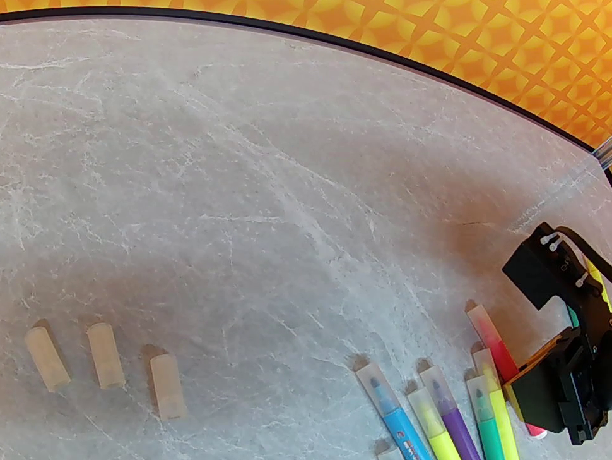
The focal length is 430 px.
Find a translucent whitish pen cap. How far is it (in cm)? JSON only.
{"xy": [370, 375], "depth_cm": 28.2}
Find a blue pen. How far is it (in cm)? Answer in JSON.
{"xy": [412, 447], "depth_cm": 26.0}
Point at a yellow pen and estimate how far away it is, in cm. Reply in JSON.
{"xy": [421, 400], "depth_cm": 28.2}
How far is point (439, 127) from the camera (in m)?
0.435
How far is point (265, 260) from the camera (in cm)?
29.1
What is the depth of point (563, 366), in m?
0.239
